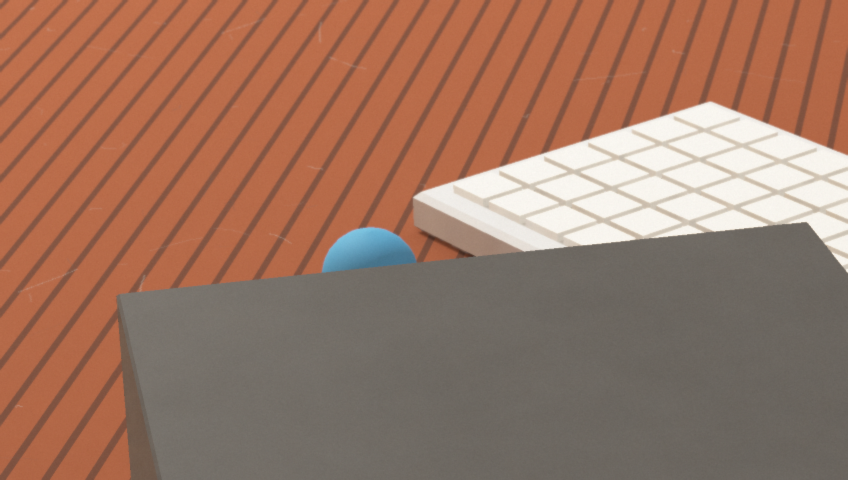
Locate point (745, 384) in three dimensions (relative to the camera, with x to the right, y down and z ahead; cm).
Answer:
(7.3, 3.3, 67.7)

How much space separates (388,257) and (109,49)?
0.292 m

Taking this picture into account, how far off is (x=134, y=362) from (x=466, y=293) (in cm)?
8.5

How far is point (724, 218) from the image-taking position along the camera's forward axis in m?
0.942

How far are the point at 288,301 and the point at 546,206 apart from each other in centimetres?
24.2

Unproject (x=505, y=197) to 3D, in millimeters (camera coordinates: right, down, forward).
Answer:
(26, -14, 964)

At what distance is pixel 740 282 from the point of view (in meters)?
0.729

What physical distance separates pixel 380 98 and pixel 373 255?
20.7cm

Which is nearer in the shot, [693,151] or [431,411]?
[431,411]

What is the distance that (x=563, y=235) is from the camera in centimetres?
93.8

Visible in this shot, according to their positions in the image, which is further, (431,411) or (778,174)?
(778,174)

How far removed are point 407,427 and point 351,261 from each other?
24.3 cm

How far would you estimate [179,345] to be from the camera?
70.6 cm

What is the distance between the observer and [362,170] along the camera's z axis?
1.036 m

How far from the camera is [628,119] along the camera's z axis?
1073 mm

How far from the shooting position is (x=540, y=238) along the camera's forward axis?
3.085 feet

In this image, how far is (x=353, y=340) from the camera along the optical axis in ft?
2.314

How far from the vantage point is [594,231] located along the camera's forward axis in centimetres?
93.6

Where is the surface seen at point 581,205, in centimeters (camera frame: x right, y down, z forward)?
(5.0, -1.1, 95.6)

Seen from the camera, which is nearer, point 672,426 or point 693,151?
point 672,426

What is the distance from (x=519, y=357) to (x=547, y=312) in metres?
0.026
